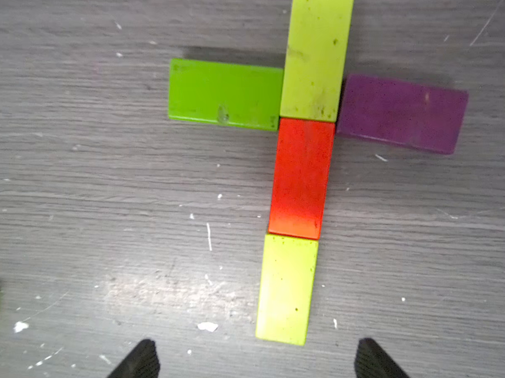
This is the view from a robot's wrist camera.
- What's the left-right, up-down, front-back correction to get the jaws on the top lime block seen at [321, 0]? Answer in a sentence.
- The move is 2.7 centimetres right, 10.5 centimetres up and 9.7 centimetres forward.
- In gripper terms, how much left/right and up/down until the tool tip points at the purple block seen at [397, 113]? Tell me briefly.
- Just 6.5 centimetres right and 5.9 centimetres up.
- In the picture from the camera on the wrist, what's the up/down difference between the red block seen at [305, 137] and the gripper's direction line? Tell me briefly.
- That's 4.7 centimetres up, gripper frame.
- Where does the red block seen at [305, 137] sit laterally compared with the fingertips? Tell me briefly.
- My estimate is 2.0 centimetres right.
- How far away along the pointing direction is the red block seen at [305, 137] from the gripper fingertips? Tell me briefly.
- Roughly 7.8 centimetres.
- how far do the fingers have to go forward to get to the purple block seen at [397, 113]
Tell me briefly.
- I'd say 7.9 centimetres.
